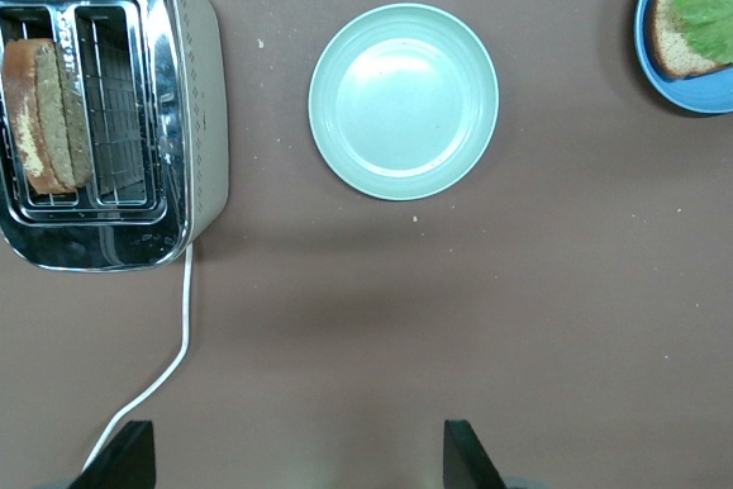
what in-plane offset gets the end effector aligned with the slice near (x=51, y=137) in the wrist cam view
17.7 centimeters left; 11.9 centimeters up

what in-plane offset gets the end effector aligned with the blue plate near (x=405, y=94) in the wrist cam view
8.8 centimeters right; 19.0 centimeters up

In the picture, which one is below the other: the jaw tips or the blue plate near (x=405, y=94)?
the jaw tips

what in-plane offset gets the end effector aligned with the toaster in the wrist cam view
12.7 centimeters left; 19.6 centimeters up

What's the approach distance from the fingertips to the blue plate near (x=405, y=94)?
37.6 centimeters

